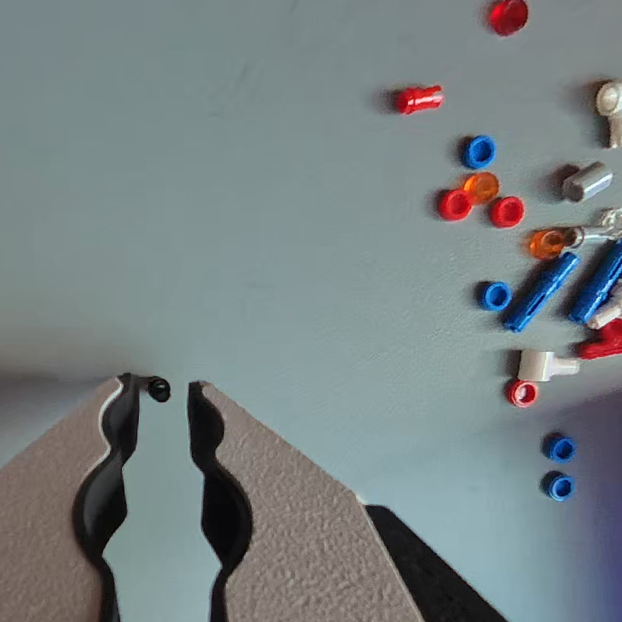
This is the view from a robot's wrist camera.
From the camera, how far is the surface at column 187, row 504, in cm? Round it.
16cm

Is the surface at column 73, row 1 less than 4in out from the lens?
No

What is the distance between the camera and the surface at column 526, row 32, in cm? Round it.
19cm

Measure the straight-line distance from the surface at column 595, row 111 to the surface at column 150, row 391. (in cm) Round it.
14cm

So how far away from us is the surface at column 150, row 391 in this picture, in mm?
156mm

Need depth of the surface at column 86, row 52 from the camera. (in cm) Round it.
16cm

